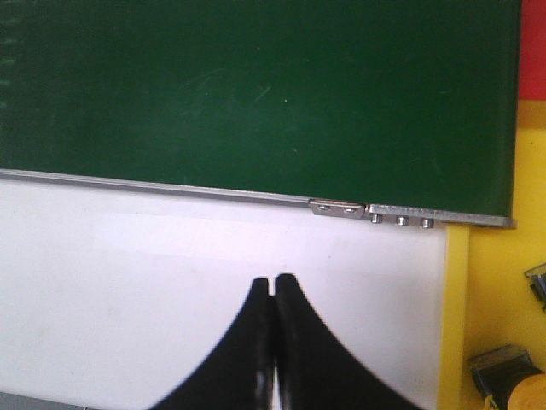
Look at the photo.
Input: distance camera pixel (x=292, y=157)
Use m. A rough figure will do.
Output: Roughly 0.25 meters
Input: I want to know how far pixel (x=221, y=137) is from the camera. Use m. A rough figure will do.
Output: Roughly 0.26 meters
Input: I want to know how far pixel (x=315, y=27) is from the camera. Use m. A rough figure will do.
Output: Roughly 0.26 meters
